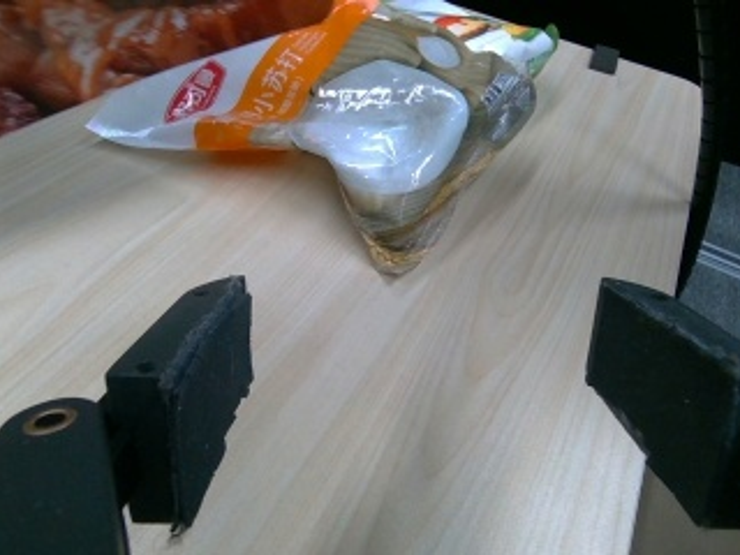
How far from the camera would you say the snack bag located at x=396, y=119 is? A rough figure will do. Tell me briefly.
23 centimetres.
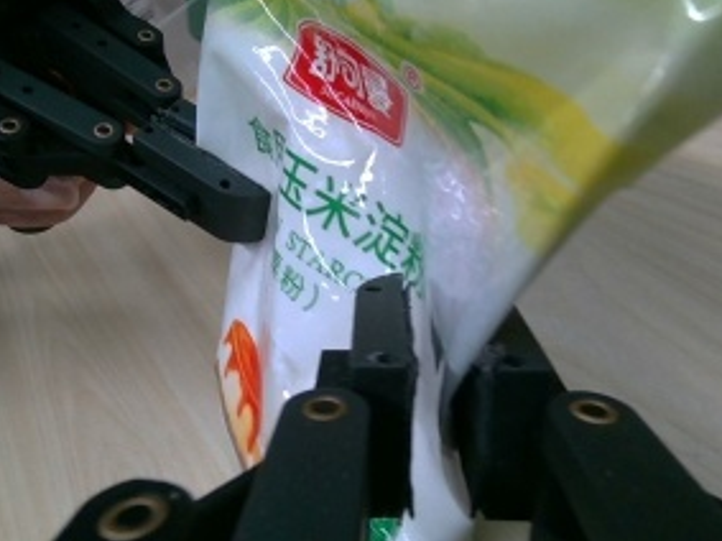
How far from the camera would you say the red logo located at x=348, y=80 is? A rough figure will do. Tell me briefly.
12 centimetres.
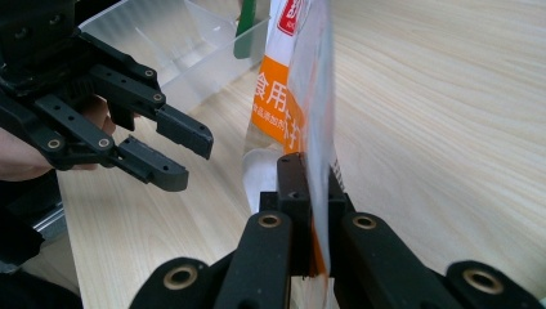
How far from the camera would you say the spot at pixel x=180, y=151 is? A rough figure will do. Tell me briefly.
30 centimetres.
